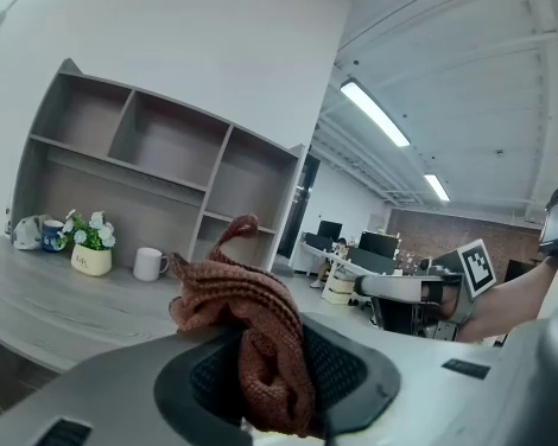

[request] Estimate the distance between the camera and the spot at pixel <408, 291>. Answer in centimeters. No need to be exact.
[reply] In this image, the depth of the spot at pixel <408, 291> is roughly 18 cm.
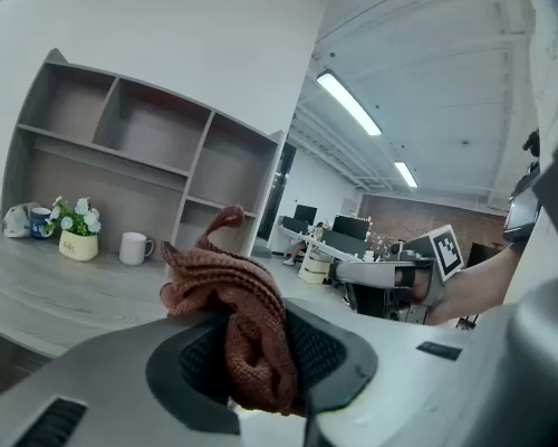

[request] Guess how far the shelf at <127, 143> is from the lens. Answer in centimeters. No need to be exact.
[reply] The shelf at <127, 143> appears at a camera distance of 40 cm.
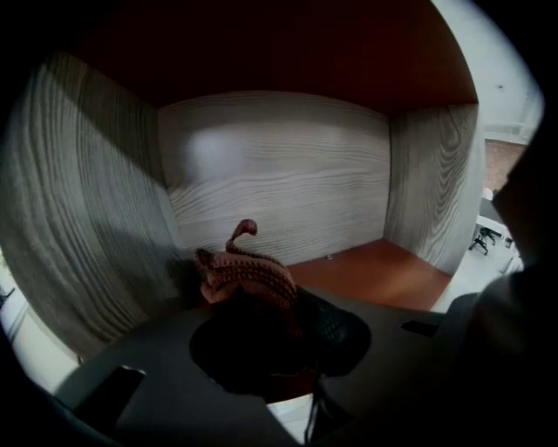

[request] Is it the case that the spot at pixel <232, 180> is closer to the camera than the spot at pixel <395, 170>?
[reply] Yes
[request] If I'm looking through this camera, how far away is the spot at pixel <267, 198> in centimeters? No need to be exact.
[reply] In camera coordinates, the spot at pixel <267, 198> has a depth of 14 cm.
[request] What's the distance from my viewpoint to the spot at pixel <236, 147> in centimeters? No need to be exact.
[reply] The estimated depth of the spot at pixel <236, 147> from the camera is 11 cm.
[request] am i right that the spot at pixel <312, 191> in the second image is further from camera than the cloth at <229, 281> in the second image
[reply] Yes
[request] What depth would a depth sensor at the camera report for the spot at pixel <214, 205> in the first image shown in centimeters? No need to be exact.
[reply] The distance from the camera to the spot at pixel <214, 205> in the first image shown is 63 cm.
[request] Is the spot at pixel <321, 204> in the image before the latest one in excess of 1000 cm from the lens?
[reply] No
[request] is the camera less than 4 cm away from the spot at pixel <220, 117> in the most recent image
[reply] No
